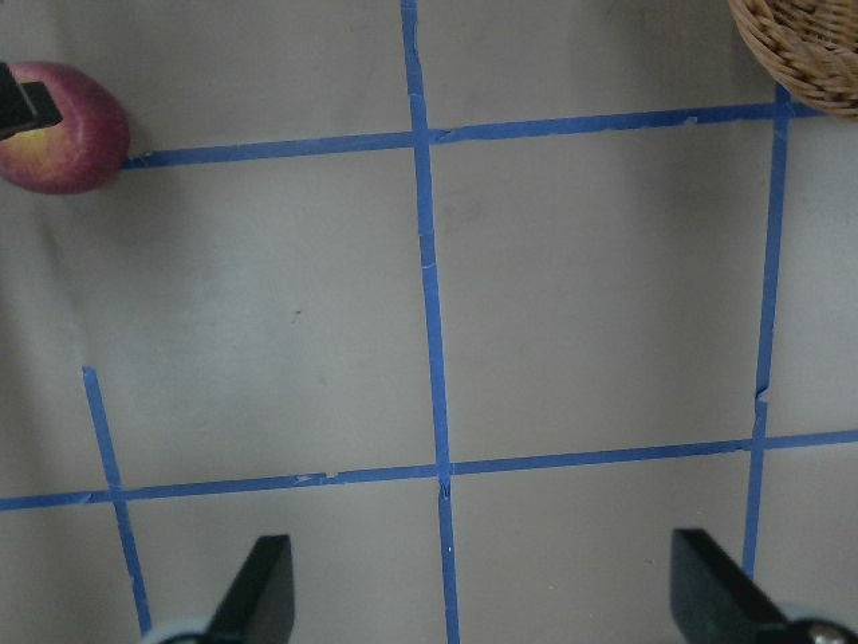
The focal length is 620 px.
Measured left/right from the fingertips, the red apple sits 21.5 cm to the left.
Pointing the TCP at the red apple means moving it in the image up.
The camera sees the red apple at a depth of 34.5 cm.
